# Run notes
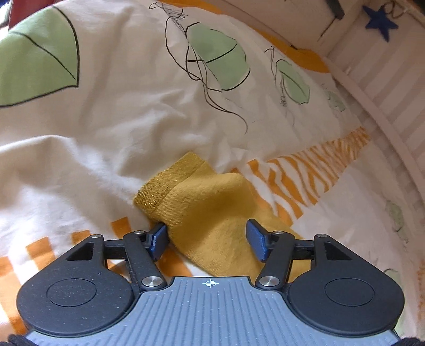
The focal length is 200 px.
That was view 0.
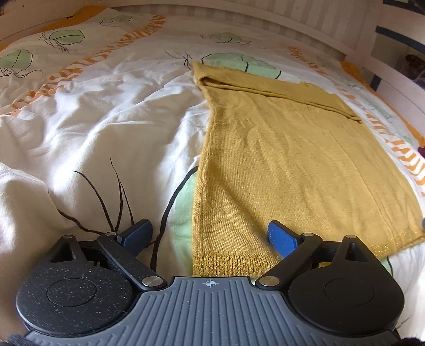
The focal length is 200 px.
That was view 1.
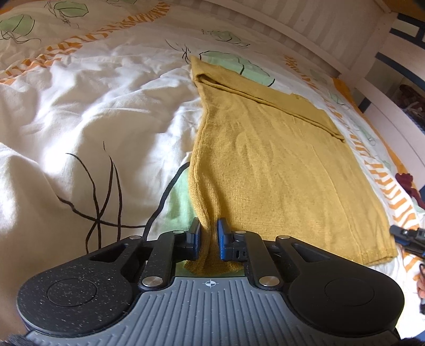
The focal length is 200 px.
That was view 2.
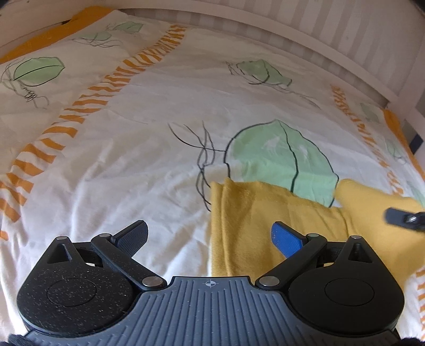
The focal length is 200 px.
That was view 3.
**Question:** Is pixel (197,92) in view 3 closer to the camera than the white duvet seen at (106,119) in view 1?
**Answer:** no

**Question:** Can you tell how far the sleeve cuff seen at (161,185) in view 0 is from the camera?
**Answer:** about 13.6 cm

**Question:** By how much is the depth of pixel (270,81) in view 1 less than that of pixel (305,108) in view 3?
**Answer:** 13.3 cm

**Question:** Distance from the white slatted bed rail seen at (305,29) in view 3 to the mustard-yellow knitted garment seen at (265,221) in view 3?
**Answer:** about 101.1 cm

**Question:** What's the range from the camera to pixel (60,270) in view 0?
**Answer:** about 5.5 cm

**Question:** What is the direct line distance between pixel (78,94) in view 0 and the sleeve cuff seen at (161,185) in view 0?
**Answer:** about 10.3 cm

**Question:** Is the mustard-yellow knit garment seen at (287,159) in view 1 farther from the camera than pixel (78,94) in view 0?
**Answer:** yes

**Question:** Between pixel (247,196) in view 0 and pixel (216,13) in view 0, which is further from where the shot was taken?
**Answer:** pixel (216,13) in view 0

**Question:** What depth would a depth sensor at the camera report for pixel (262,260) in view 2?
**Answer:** about 7.3 cm

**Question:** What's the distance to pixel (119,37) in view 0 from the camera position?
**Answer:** about 13.4 cm

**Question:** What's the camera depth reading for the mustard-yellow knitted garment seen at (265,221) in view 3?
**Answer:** about 25.0 cm

